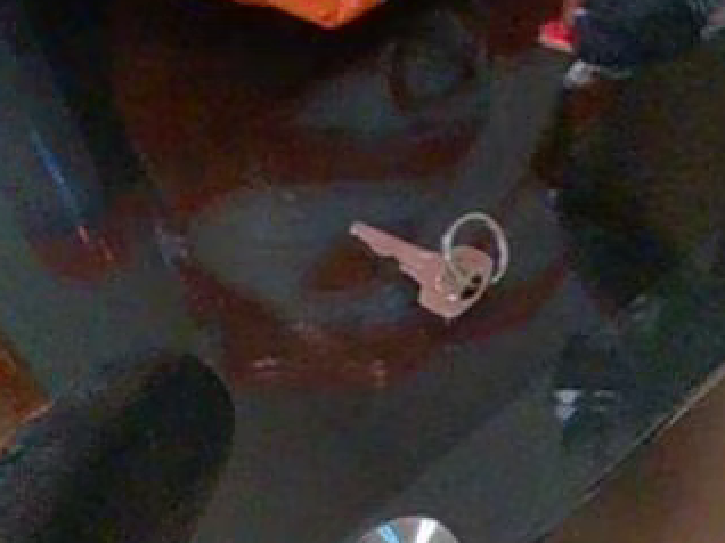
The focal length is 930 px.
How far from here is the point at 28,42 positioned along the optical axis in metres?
0.411

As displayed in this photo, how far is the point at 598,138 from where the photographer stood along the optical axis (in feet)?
1.079

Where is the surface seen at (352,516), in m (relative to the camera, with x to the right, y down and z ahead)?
(-0.003, 0.070, 0.260)

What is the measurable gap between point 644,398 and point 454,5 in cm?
19.4

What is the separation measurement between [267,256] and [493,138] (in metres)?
0.092

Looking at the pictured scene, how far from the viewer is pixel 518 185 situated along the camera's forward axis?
32.1 centimetres

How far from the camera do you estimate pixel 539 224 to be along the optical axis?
1.012 ft

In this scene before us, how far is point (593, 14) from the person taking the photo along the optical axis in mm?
251

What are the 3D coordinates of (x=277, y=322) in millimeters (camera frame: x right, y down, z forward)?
(-28, 17, 303)

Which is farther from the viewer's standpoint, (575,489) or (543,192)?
(543,192)

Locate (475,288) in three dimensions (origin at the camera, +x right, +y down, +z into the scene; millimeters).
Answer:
(36, 6, 294)

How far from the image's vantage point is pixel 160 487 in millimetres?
82

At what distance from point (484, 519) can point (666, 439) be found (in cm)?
6.3

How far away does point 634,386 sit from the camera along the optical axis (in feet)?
0.882

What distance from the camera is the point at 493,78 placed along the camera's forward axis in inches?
14.05

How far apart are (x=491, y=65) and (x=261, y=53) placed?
0.308 ft

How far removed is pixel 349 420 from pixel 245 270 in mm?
70

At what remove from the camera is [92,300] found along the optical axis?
322mm

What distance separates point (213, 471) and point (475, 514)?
0.171 metres
